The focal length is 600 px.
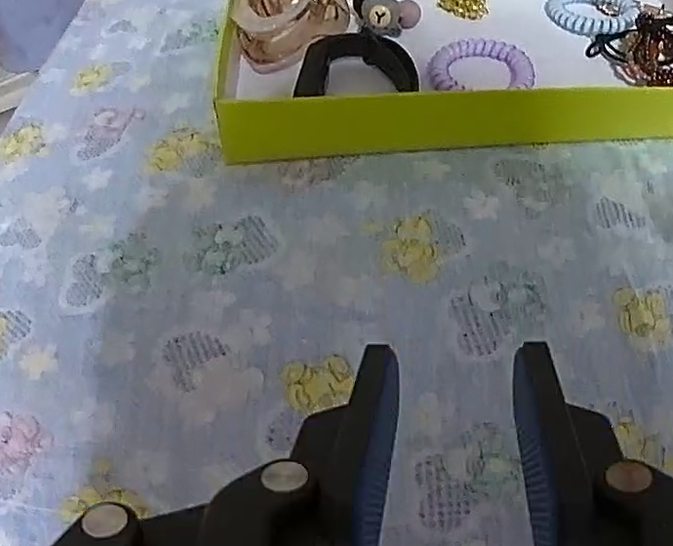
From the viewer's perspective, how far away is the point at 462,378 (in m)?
0.188

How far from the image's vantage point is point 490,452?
17.2 centimetres

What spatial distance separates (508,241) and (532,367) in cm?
12.0

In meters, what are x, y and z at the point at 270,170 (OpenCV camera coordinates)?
(-0.028, -0.042, 0.245)

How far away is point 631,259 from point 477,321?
6.8 centimetres

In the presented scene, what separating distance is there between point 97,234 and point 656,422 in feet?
0.710

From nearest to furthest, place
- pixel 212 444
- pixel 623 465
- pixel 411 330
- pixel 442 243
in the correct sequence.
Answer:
1. pixel 623 465
2. pixel 212 444
3. pixel 411 330
4. pixel 442 243

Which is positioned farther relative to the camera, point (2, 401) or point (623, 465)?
point (2, 401)

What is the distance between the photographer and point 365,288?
0.210m

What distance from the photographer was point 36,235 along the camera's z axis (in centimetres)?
22.9

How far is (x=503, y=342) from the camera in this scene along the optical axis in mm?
194

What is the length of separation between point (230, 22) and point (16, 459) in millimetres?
206

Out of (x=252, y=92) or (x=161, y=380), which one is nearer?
(x=161, y=380)

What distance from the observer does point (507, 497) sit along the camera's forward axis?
16.4cm

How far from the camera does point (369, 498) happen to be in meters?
0.084

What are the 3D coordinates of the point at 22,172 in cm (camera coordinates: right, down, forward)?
(-14.9, -4.2, 25.1)

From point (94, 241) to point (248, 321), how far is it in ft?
0.249

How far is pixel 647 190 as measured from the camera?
230 millimetres

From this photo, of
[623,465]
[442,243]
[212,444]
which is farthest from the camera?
[442,243]

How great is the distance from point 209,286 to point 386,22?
165 millimetres

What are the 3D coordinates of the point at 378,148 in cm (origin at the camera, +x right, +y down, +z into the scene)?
(1.7, -5.1, 24.1)

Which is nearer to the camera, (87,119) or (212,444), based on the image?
(212,444)

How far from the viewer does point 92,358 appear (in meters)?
0.197
